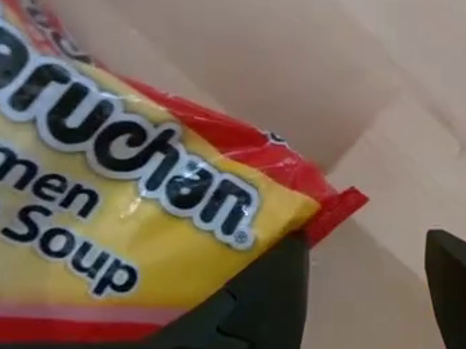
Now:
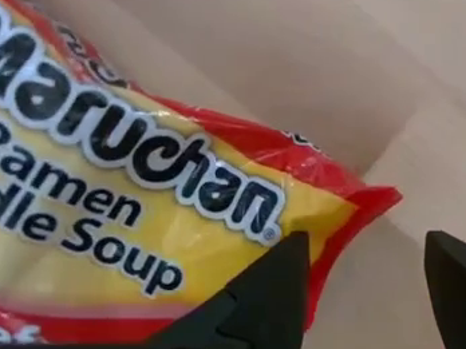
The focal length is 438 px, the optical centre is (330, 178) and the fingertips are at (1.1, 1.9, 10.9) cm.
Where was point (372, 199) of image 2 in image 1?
[343, 204]
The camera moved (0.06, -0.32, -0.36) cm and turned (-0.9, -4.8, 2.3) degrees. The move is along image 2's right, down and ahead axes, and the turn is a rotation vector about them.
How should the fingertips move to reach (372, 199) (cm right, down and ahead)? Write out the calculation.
Match in image 1: (343, 204)
Lens distortion: small
Without the rotation = (343, 204) rotated by (0.9, 4.8, -2.3) degrees = (381, 196)
Parallax in x = 381 - 372 = 9 px, too small to triangulate
Estimated depth: about 11.6 cm
Right of the camera = (x - centre x) * depth / focal length = (372 - 330) * 11.6 / 438 = 1.1 cm
Down from the camera = (y - centre y) * depth / focal length = (199 - 178) * 11.6 / 438 = 0.6 cm
Offset = (right, down, depth) - fingertips = (1.1, 0.6, 11.6) - (1.1, 1.9, 10.9) = (0.0, -1.3, 0.7) cm
Between the fingers? maybe
